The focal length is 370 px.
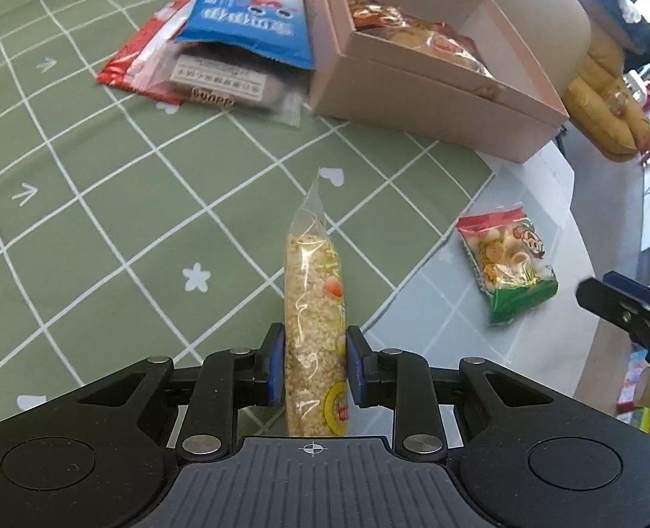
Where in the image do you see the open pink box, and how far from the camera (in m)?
(410, 100), 0.221 m

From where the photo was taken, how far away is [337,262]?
0.155 m

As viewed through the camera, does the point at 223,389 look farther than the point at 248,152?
No

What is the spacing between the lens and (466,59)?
22.3cm

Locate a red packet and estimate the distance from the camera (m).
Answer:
(135, 64), 0.191 m

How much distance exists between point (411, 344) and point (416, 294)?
0.094 feet

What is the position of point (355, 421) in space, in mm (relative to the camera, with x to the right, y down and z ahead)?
(15, 73, 164)

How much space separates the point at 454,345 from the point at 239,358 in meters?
0.140

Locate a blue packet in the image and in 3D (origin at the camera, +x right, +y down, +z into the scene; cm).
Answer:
[249, 22], at (-4.9, -16.0, 20.8)

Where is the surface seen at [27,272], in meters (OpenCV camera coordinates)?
(-0.139, 0.006, 0.135)

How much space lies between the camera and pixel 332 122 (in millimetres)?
229

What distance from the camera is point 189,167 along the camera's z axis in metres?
0.185

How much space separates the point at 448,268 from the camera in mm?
217

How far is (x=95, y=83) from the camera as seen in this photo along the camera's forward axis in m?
0.184

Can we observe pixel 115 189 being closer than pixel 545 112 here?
Yes

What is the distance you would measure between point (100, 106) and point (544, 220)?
33.4cm

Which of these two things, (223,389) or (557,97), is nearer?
(223,389)

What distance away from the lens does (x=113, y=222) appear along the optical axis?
0.160 m

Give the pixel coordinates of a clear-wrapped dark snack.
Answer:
(220,81)

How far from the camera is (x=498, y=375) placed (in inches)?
3.37

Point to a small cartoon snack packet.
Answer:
(505, 259)

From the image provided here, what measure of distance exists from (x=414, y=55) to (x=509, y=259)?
137 millimetres
